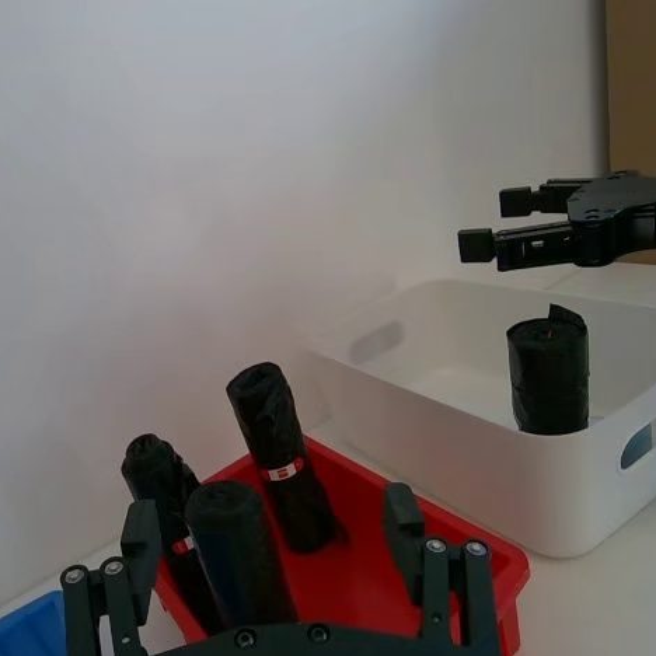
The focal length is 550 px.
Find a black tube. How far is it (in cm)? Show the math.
Pixel: (227, 522)
Edges: (204, 568), (274, 544)
Size in the image = √((274 - 204)² + (568 - 544)²) = 74 px
True size ≈ 3.8 cm
Distance = focal length · true size / size in the image = 550 · 3.8 / 74 = 28.2 cm
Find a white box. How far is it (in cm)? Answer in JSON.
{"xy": [411, 372], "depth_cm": 62.8}
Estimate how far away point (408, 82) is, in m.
0.626
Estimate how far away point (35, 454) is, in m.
0.488
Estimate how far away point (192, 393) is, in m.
0.555
